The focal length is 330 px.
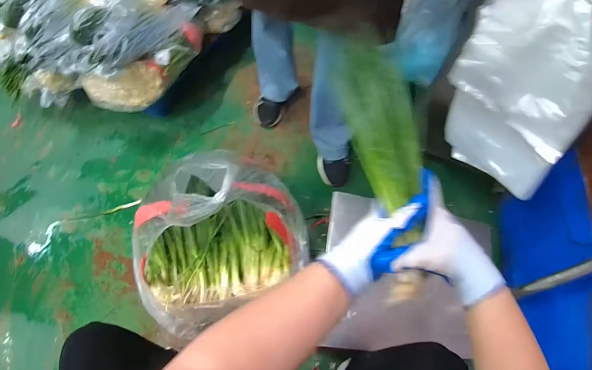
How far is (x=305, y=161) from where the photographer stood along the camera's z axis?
3.684 feet

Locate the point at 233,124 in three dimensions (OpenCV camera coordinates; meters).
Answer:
(-0.219, -0.219, 1.123)

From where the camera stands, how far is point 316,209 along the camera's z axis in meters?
1.052

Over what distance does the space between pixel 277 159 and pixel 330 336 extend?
60.3 cm

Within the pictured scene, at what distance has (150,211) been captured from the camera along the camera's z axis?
0.769 meters

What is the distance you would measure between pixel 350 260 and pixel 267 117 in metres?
0.873

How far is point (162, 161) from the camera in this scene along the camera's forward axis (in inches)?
41.35

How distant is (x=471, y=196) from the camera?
1.190 meters

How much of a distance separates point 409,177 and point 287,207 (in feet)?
1.411

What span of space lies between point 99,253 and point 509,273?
1.510m

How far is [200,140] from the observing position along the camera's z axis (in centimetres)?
109.3

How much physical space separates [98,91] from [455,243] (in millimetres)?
1123

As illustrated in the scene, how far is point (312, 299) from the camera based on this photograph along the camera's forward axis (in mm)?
317

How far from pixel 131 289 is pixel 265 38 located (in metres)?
0.853

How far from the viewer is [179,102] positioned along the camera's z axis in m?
1.169

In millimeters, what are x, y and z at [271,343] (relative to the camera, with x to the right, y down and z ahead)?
(-22, 147, 277)

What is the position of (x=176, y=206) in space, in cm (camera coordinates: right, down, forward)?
(-24.1, 3.9, 62.8)

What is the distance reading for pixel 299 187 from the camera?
1088 mm
